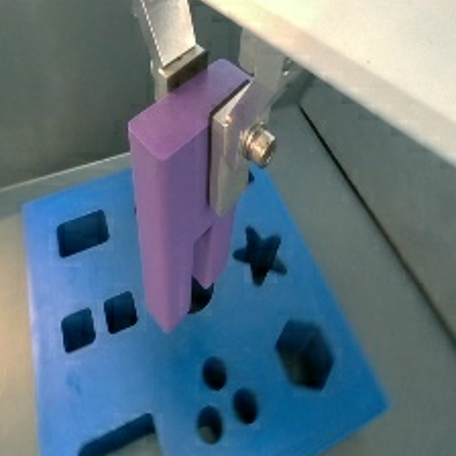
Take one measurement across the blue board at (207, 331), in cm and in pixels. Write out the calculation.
Actual size ~ 23.8 cm
Endpoints: (32, 343), (345, 322)
Apparent size = sqrt((345 - 32)**2 + (343 - 322)**2) = 314 px
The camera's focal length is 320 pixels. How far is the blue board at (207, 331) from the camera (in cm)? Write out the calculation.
Distance from the camera = focal length * actual size / apparent size = 320 * 23.8 / 314 = 24.3 cm
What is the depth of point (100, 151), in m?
0.386
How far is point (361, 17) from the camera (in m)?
0.063
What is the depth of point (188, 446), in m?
0.205
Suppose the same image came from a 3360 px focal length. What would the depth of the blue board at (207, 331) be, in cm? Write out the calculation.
Distance from the camera = focal length * actual size / apparent size = 3360 * 23.8 / 314 = 254.7 cm
